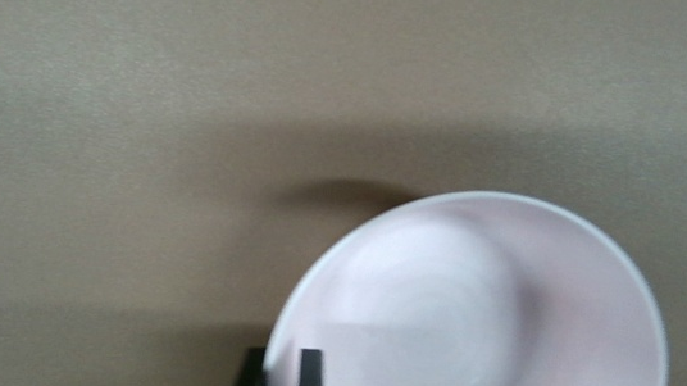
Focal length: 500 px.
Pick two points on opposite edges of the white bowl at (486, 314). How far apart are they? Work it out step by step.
Actual span ~ 11.4 cm
Edges: (274, 331), (666, 362)
Span in the image = sqrt((666 - 274)**2 + (362 - 331)**2) = 393 px
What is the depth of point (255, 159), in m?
0.172
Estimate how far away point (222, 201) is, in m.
0.173
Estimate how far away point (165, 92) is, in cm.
16.7
